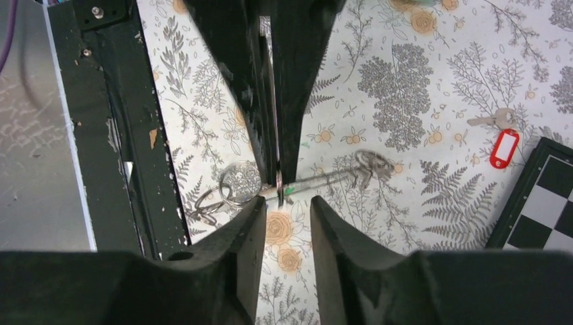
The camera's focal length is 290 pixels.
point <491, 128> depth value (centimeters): 34.2
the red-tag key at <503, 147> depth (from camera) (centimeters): 33.9
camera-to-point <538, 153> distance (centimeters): 31.7
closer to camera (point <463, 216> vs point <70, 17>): point <463, 216>
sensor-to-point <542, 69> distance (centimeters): 34.0
